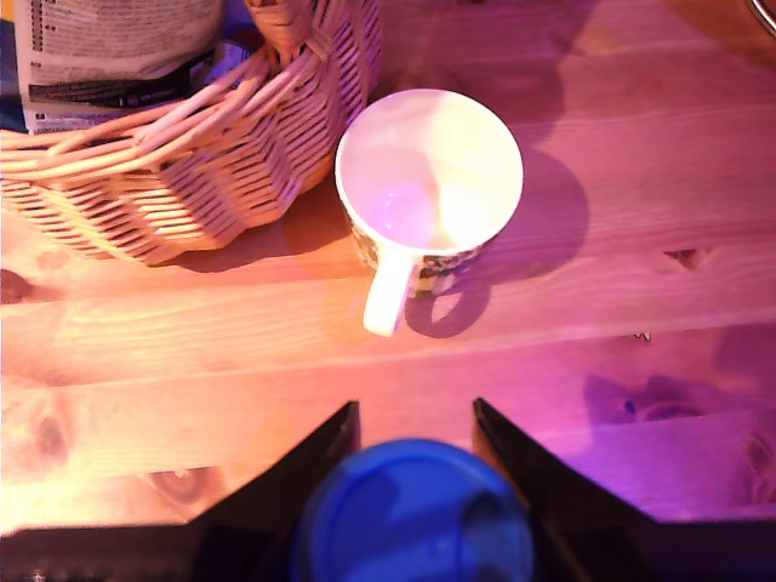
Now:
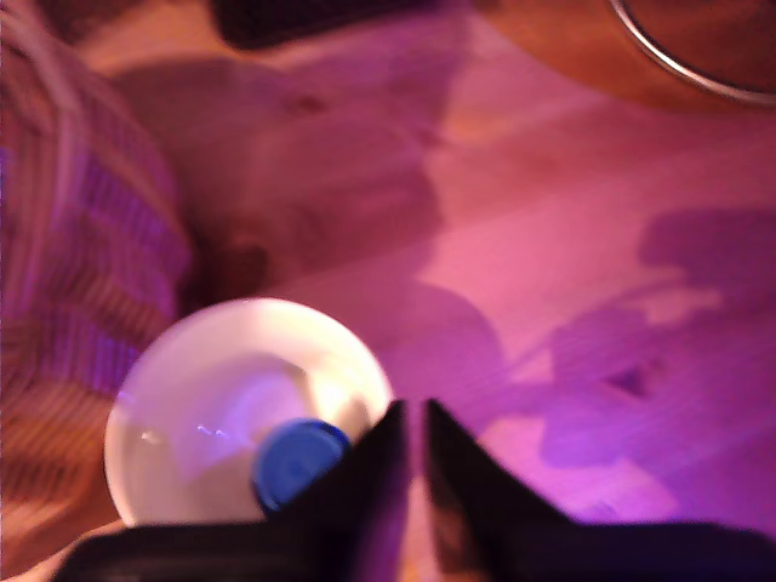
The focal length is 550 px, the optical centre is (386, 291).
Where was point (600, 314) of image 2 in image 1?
[674, 205]
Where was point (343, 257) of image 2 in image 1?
hidden
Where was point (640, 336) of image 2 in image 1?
[702, 228]
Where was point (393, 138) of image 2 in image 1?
[537, 39]
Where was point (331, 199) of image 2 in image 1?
[479, 74]
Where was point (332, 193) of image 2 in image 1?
[480, 70]
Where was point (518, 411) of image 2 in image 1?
[593, 258]
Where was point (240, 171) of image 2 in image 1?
[412, 38]
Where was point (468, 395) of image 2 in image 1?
[557, 238]
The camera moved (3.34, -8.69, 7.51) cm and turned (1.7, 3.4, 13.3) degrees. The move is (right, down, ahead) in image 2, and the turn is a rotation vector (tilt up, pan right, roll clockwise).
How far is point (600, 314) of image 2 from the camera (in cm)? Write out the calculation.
Same point in image 1: (674, 205)
Lens distortion: small
Corrected for the turn = (674, 205) rotated by (-1.7, -3.4, -13.3) degrees = (608, 166)
Disparity in y = 166 - 314 = -148 px
Pixels from centre = 166 - 291 = -125 px
Depth = (focal length * move down - pixels from centre * move ahead) / disparity = (550 * (-8.69) - (-125) * 7.51) / (-148) = (-4779.5 - (-938.75)) / (-148) = -3840.75 / (-148) = 26.0 cm
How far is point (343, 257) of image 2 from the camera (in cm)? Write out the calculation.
Same point in image 1: hidden, so can't triangulate
Estimated depth ~ 26.7 cm
